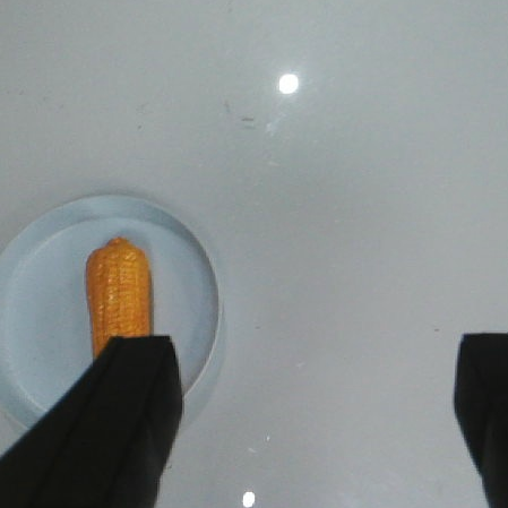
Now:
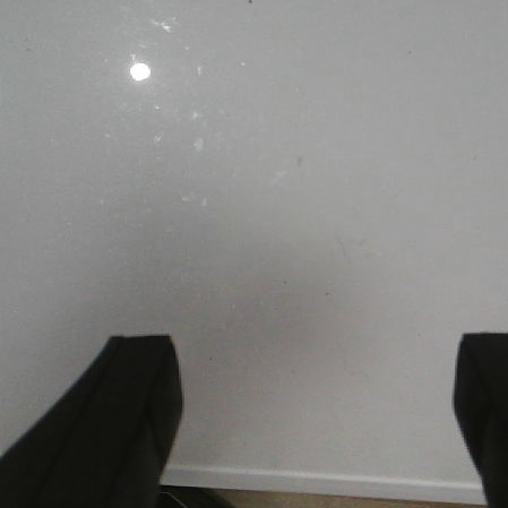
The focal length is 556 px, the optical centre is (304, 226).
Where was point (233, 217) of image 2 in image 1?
out of view
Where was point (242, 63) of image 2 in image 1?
[421, 389]
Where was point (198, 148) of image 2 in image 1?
[367, 457]
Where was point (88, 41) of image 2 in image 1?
[306, 334]
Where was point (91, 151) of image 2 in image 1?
[286, 433]
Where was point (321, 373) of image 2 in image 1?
out of view
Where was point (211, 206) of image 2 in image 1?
out of view
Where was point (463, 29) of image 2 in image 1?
out of view
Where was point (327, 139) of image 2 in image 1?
[473, 482]
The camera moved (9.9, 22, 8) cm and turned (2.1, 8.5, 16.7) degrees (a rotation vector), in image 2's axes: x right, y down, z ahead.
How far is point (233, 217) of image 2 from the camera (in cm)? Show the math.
Match in image 1: out of view, so can't triangulate
Depth: about 32.4 cm
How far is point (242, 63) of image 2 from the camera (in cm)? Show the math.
Match in image 1: (421, 389)
Lens distortion: small
Without the rotation = (421, 389) rotated by (-2.1, -8.5, -16.7) degrees = (383, 378)
Disparity in y = 378 - 63 = 315 px
Pixels from centre = 378 - 226 = 152 px
Depth = (focal length * move down - pixels from centre * move ahead) / disparity = (556 * 22 - 152 * 8) / 315 = (12232 - 1216) / 315 = 11016 / 315 = 35.0 cm
